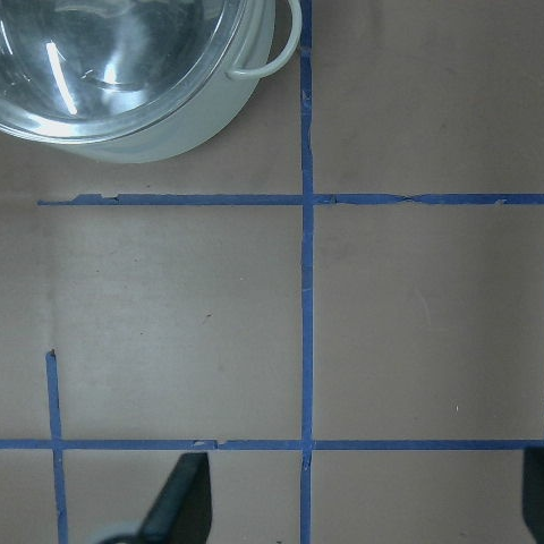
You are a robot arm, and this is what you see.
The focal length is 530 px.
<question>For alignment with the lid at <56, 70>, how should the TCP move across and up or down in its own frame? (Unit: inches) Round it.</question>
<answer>It's 9 inches to the left and 7 inches up in the gripper's frame.</answer>
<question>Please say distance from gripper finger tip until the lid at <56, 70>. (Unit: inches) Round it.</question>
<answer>Distance is 16 inches.</answer>
